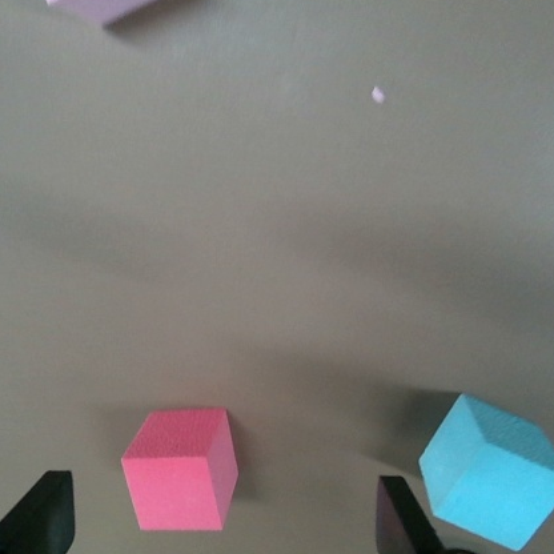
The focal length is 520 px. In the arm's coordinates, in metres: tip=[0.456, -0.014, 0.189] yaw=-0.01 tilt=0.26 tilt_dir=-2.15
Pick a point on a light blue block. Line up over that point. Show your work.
Light blue block: pixel (496, 476)
Spot straight below the gripper: (283, 310)
Error right in the picture ≈ 0.131 m
Error up in the picture ≈ -0.082 m
Picture right, in the arm's axes = (cos(yaw), sin(yaw)) = (cos(-0.01), sin(-0.01)) = (1.000, -0.010)
Picture up, in the arm's axes = (-sin(yaw), cos(yaw)) = (0.010, 1.000)
Move = error right · picture right + error up · picture up = 0.131 · (1.000, -0.010) + (-0.082) · (0.010, 1.000) = (0.130, -0.083) m
Goal = tip + move = (0.456, -0.014) + (0.130, -0.083) = (0.586, -0.097) m
Length of the move = √(0.130² + (-0.083)²) = 0.154 m
Lined up to begin with (within 0.02 m)? 0.154 ≥ 0.02, so no
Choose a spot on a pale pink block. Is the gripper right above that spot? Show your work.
Pale pink block: pixel (99, 0)
Spot straight below the gripper: (283, 310)
Error right in the picture ≈ -0.094 m
Error up in the picture ≈ 0.183 m
Picture right, in the arm's axes = (cos(yaw), sin(yaw)) = (cos(-0.01), sin(-0.01)) = (1.000, -0.010)
Picture up, in the arm's axes = (-sin(yaw), cos(yaw)) = (0.010, 1.000)
Move = error right · picture right + error up · picture up = -0.094 · (1.000, -0.010) + 0.183 · (0.010, 1.000) = (-0.092, 0.184) m
Goal = tip + move = (0.456, -0.014) + (-0.092, 0.184) = (0.364, 0.170) m
Length of the move = √((-0.092)² + 0.184²) = 0.206 m
Lined up (within 0.02 m)? 0.206 ≥ 0.02, so no
